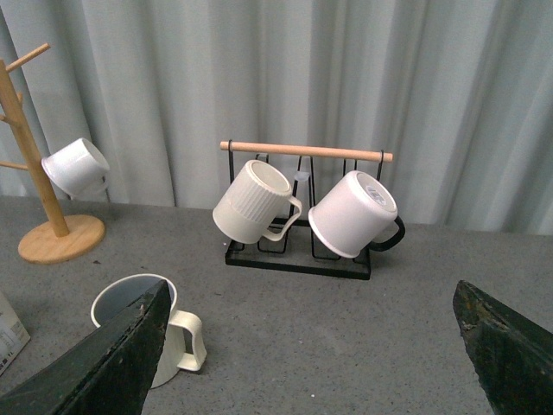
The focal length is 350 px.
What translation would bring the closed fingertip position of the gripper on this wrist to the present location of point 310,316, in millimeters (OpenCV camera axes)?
(37, 118, 358)

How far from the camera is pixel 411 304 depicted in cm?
48.0

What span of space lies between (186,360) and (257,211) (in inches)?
7.91

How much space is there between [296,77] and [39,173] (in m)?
0.429

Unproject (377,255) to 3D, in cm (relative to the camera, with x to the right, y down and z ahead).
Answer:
(16.8, 7.4, 57.9)

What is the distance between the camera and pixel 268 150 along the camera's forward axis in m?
0.508

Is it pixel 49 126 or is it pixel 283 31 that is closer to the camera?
pixel 283 31

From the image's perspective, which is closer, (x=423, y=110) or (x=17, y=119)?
(x=17, y=119)

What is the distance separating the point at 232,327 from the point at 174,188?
0.367 m

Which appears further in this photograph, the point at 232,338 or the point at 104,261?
the point at 104,261

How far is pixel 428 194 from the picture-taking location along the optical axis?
649 millimetres

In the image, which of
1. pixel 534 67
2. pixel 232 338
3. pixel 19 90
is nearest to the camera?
pixel 232 338

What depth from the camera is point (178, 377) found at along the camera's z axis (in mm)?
379

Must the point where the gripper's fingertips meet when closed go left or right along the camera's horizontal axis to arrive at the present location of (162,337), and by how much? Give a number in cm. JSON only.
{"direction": "left", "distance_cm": 3.9}

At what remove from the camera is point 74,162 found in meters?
0.514

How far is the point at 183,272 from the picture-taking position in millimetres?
531

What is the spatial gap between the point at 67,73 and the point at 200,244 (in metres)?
0.372

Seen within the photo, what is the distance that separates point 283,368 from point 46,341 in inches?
11.55

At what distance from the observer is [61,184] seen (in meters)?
0.515

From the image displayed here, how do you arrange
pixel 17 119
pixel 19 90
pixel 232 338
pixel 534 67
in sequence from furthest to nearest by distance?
pixel 19 90, pixel 534 67, pixel 17 119, pixel 232 338

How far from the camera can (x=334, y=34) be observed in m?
0.553

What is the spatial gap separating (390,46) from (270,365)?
0.483 meters

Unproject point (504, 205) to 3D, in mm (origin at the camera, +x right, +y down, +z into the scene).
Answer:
(421, -12, 632)

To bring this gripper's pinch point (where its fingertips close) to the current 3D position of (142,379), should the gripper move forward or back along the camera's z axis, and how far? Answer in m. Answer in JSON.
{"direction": "back", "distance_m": 0.018}

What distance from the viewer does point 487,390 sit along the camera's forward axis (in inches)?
3.35

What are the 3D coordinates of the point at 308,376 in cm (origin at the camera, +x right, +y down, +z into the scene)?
(3.6, 18.4, 38.3)

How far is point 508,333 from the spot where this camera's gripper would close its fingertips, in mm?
51
